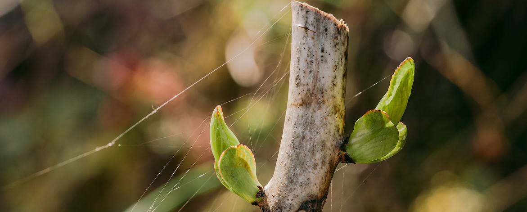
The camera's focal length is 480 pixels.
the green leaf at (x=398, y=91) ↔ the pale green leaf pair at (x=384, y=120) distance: 6 millimetres.
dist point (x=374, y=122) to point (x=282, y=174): 18 millimetres.
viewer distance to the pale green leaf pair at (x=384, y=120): 77 millimetres.
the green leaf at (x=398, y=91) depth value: 80 millimetres.
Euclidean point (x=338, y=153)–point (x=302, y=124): 8 millimetres.
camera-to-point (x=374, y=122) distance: 78 millimetres.
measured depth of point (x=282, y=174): 80 millimetres.
